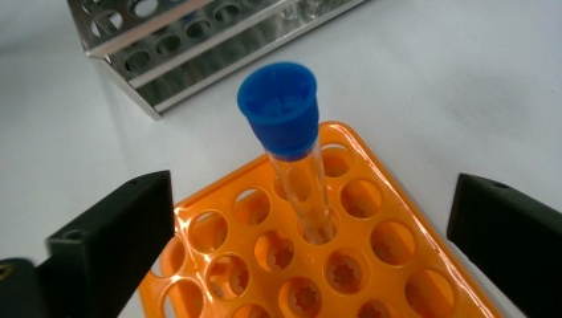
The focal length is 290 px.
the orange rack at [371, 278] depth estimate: 4.5 in
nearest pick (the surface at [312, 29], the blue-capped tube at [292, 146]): The blue-capped tube at [292, 146]
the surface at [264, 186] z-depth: 5.4 in
